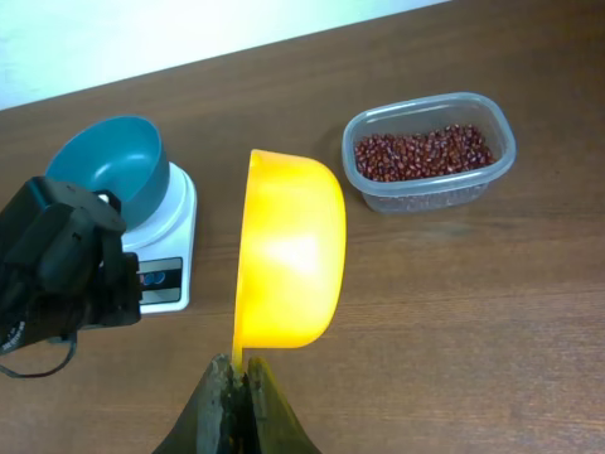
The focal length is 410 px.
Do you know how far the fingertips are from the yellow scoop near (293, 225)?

About 38mm.

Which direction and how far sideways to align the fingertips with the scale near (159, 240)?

Roughly 108mm to the left for the scale near (159, 240).

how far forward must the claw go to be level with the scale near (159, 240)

Close to 388mm.

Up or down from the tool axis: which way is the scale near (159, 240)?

In gripper coordinates, the vertical direction toward the scale near (159, 240) is down.

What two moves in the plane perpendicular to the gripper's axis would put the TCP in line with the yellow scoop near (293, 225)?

The in-plane displacement from the gripper axis to the yellow scoop near (293, 225) amounts to 13mm to the right and 28mm up.

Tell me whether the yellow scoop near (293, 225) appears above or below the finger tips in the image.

The yellow scoop near (293, 225) appears above the finger tips in the image.

